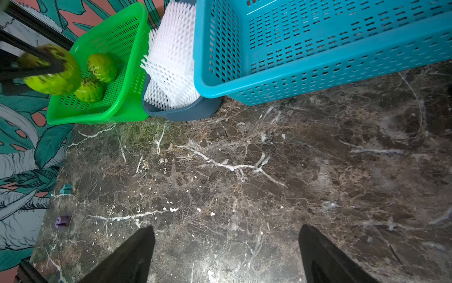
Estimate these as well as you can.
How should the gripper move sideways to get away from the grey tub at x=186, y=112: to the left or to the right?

right

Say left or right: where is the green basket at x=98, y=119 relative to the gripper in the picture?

left

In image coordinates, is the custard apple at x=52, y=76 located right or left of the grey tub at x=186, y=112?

left

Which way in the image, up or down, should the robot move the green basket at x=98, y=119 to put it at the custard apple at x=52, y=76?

up

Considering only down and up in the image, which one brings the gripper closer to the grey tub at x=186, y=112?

up

